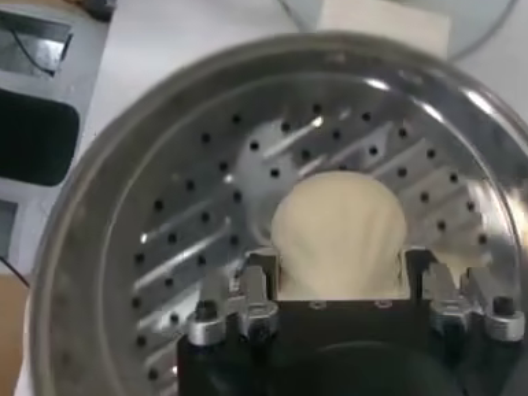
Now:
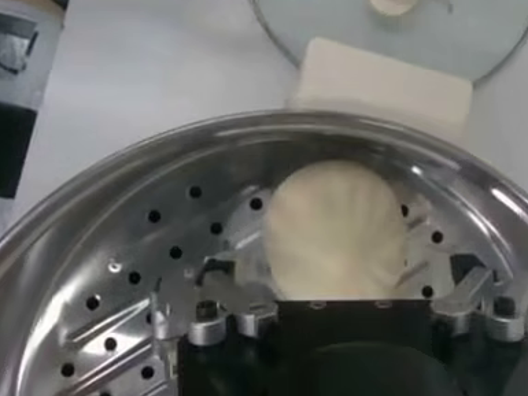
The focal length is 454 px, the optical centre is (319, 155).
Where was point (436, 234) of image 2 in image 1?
[430, 152]
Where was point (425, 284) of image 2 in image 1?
[423, 187]
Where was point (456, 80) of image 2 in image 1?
[439, 12]
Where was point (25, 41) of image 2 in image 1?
[59, 45]
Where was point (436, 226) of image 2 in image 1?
[430, 145]
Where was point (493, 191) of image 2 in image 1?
[468, 88]
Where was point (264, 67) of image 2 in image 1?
hidden
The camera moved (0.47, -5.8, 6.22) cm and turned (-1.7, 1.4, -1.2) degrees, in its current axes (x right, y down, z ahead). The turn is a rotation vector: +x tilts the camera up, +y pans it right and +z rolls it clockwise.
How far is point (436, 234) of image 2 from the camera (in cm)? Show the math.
Match in image 1: (430, 152)
Lens distortion: small
With the camera's turn undone = (430, 152) rotated by (1.7, -1.4, 1.2) degrees = (419, 141)
Shift in y = 141 − 234 = -93 px
Pixels from centre = 141 − 155 = -14 px
Depth = (focal length × move down − pixels from centre × move ahead) ÷ shift = (454 × (-5.8) − (-14) × 6.22) ÷ (-93) = (-2633.2 − (-87.08)) ÷ (-93) = -2546.12 ÷ (-93) = 27.4 cm
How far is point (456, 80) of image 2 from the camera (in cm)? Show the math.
Match in image 1: (439, 12)
Lens distortion: small
With the camera's turn undone = (439, 12) rotated by (1.7, -1.4, 1.2) degrees = (431, 0)
Shift in y = 0 − 80 = -80 px
Pixels from centre = 0 − 155 = -155 px
Depth = (focal length × move down − pixels from centre × move ahead) ÷ shift = (454 × (-5.8) − (-155) × 6.22) ÷ (-80) = (-2633.2 − (-964.1)) ÷ (-80) = -1669.1 ÷ (-80) = 20.9 cm
